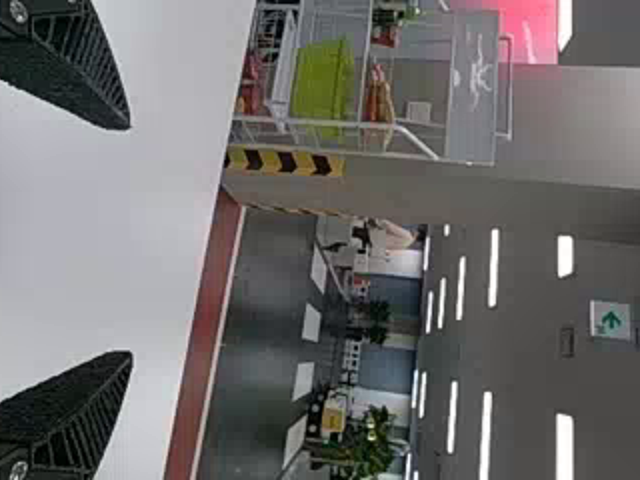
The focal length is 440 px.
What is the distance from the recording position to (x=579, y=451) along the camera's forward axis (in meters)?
3.43

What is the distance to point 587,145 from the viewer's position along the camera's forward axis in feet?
7.07

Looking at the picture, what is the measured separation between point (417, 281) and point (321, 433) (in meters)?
5.34

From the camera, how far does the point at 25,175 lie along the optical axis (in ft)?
0.96

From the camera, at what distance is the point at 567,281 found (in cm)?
397.2

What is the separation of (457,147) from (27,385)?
5.646 ft

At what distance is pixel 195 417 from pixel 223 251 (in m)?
1.10

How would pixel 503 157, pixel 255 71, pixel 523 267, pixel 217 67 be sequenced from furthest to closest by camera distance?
pixel 523 267 > pixel 503 157 > pixel 255 71 > pixel 217 67

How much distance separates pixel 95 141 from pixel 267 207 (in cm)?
273.1

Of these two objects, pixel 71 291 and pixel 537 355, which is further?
pixel 537 355

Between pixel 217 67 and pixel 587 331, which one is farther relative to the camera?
pixel 587 331

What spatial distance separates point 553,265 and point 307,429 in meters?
5.16

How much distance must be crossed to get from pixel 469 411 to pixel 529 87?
6.01m

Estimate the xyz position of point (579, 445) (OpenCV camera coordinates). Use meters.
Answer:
(2.019, 1.602, 3.441)

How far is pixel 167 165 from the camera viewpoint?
1.582 ft

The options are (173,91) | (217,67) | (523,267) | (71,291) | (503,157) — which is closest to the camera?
(71,291)

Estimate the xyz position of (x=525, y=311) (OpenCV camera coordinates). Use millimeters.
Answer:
(2317, 805, 4988)

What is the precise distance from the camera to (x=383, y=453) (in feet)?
26.28

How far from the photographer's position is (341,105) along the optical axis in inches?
65.03

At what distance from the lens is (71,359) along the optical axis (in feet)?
1.16

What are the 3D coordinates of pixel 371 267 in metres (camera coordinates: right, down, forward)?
(1.386, 0.742, 12.008)

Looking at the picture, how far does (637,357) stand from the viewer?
283.5 cm

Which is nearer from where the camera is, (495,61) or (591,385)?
(495,61)
